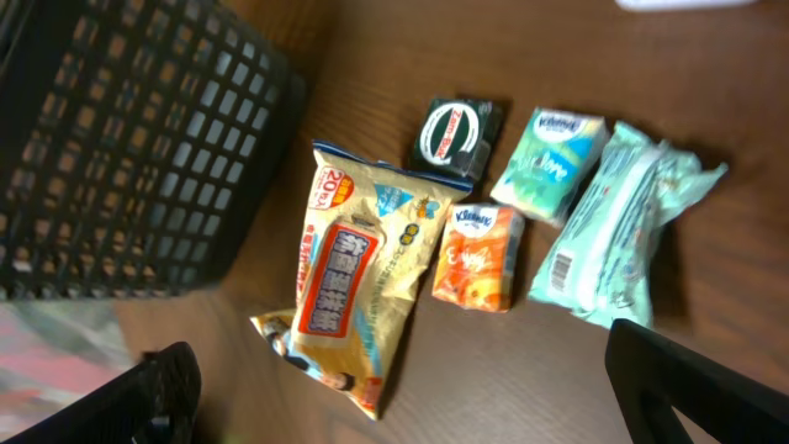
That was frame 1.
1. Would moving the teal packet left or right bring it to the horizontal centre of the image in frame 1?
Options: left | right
left
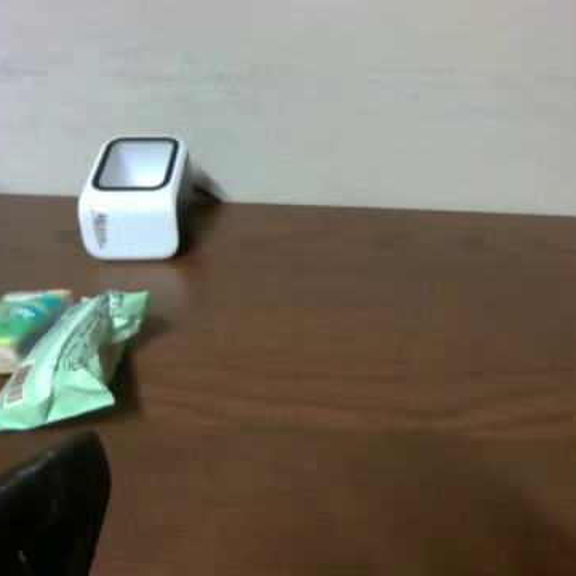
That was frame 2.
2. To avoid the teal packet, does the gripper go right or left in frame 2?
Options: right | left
right
